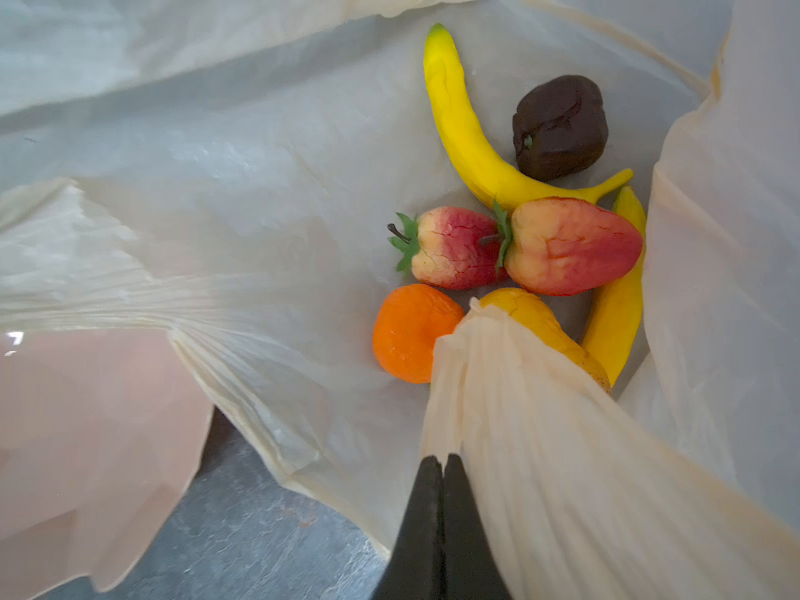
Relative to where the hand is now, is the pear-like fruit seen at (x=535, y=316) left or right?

right

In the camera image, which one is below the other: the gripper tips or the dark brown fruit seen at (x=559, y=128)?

the gripper tips

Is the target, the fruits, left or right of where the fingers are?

right

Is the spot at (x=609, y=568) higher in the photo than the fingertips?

no

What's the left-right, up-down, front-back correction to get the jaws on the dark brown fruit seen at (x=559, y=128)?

right by 72 millimeters, up by 77 millimeters, forward by 160 millimeters

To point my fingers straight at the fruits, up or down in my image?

up

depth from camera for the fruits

about 185 millimeters

